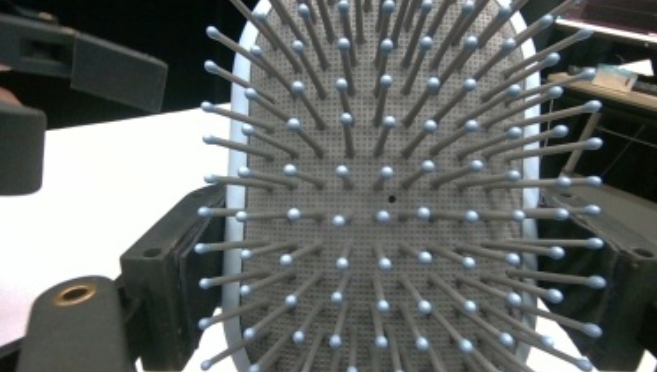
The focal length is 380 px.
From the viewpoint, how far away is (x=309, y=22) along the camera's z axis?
0.252ft

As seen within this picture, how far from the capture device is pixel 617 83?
40.40 inches

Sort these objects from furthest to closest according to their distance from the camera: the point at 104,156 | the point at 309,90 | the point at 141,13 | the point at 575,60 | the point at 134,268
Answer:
the point at 575,60 → the point at 141,13 → the point at 104,156 → the point at 309,90 → the point at 134,268

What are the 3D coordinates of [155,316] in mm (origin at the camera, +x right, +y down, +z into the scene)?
(-30, 22, 66)

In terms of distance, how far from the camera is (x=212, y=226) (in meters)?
0.077

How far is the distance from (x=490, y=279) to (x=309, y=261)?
1.49 inches

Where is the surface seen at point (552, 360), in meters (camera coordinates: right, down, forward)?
(0.145, 0.113, 0.238)

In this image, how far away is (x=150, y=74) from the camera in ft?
0.618

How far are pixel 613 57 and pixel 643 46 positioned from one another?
1.232ft

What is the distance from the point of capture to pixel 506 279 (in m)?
0.074

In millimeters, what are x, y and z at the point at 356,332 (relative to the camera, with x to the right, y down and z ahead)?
(6, 31, 80)

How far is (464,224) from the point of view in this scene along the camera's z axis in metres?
0.080

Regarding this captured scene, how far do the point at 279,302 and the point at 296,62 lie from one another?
5.3 cm

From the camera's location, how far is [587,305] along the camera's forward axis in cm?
7.2

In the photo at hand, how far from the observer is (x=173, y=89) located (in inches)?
54.70

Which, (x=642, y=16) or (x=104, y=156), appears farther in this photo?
(x=642, y=16)

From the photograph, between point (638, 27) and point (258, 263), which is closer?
point (258, 263)

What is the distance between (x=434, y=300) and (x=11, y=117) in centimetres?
10.5

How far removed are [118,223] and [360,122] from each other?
28.2 centimetres

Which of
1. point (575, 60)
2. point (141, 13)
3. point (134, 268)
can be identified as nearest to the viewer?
point (134, 268)

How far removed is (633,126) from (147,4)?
5.568 ft

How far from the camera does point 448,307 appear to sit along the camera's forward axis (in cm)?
8.2

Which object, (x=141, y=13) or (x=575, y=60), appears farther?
(x=575, y=60)
